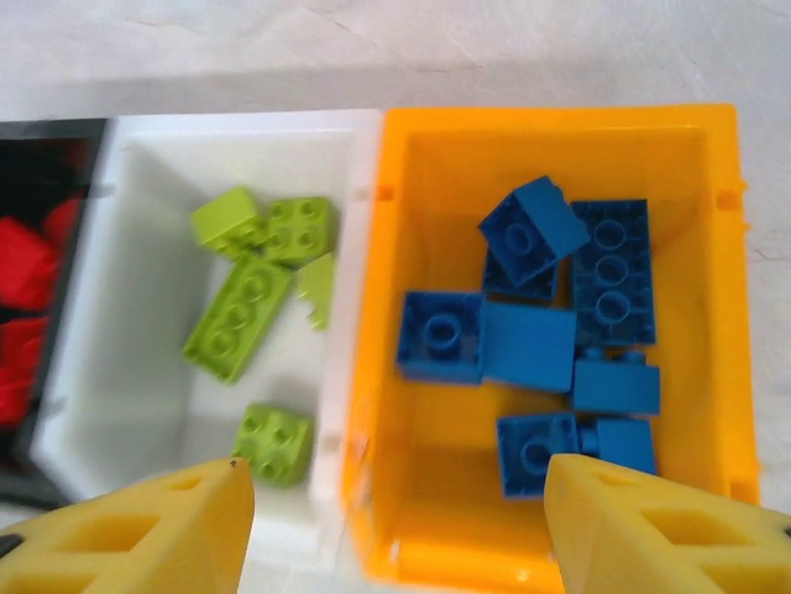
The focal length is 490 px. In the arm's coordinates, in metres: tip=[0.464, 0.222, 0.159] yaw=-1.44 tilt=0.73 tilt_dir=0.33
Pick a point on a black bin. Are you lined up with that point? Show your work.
Black bin: at (37, 136)
Going straight down, the gripper lands at: (448, 450)
Offset right in the picture ≈ -0.174 m
Offset up in the picture ≈ 0.137 m
Picture right, in the arm's axes = (cos(yaw), sin(yaw)) = (cos(-1.44), sin(-1.44)) = (0.130, -0.991)
Picture up, in the arm's axes = (-sin(yaw), cos(yaw)) = (0.991, 0.130)
Move = offset right * picture right + offset up * picture up = -0.174 * (0.130, -0.991) + 0.137 * (0.991, 0.130) = (0.113, 0.190) m
Goal = tip + move = (0.464, 0.222) + (0.113, 0.190) = (0.577, 0.412) m
Distance to move = sqrt(0.113^2 + 0.190^2) = 0.221 m
Lined up (within 0.02 m)? 0.221 >= 0.02, so no
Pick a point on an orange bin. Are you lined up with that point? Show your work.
Orange bin: at (558, 118)
Going straight down, the gripper lands at: (448, 450)
Offset right in the picture ≈ 0.048 m
Offset up in the picture ≈ 0.116 m
Picture right, in the arm's axes = (cos(yaw), sin(yaw)) = (cos(-1.44), sin(-1.44)) = (0.130, -0.991)
Picture up, in the arm's axes = (-sin(yaw), cos(yaw)) = (0.991, 0.130)
Move = offset right * picture right + offset up * picture up = 0.048 * (0.130, -0.991) + 0.116 * (0.991, 0.130) = (0.121, -0.032) m
Goal = tip + move = (0.464, 0.222) + (0.121, -0.032) = (0.585, 0.190) m
Distance to move = sqrt(0.121^2 + (-0.032)^2) = 0.125 m
Lined up (within 0.02 m)? 0.125 >= 0.02, so no
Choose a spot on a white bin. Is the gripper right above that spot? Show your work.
White bin: at (136, 371)
Going straight down, the gripper lands at: (448, 450)
Offset right in the picture ≈ -0.134 m
Offset up in the picture ≈ 0.035 m
Picture right, in the arm's axes = (cos(yaw), sin(yaw)) = (cos(-1.44), sin(-1.44)) = (0.130, -0.991)
Picture up, in the arm's axes = (-sin(yaw), cos(yaw)) = (0.991, 0.130)
Move = offset right * picture right + offset up * picture up = -0.134 * (0.130, -0.991) + 0.035 * (0.991, 0.130) = (0.017, 0.137) m
Goal = tip + move = (0.464, 0.222) + (0.017, 0.137) = (0.481, 0.359) m
Distance to move = sqrt(0.017^2 + 0.137^2) = 0.138 m
Lined up (within 0.02 m)? 0.138 >= 0.02, so no
